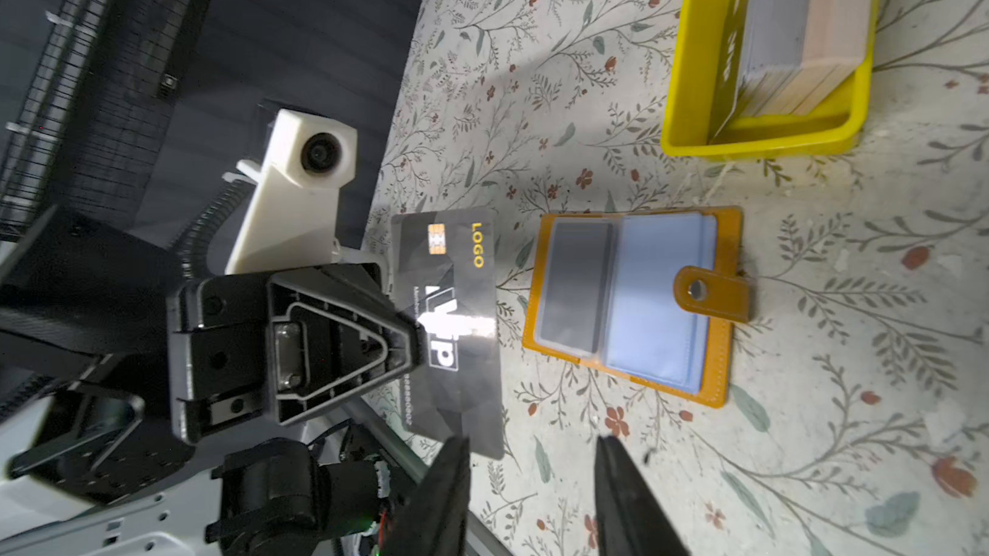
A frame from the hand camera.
<question>Can you say whether the gripper must move left to come in line with the yellow tray at (688,129), which is not moving?
A: Yes
B: No</question>
<answer>B</answer>
<question>In the picture, would the yellow tray at (688,129) be moved right or left to get to the black VIP credit card at (442,242)?
A: left
B: right</question>
<answer>A</answer>
<question>with the yellow tray at (688,129) as reference, is the black VIP credit card at (442,242) up or down in the image
A: up
B: down</question>
<answer>B</answer>
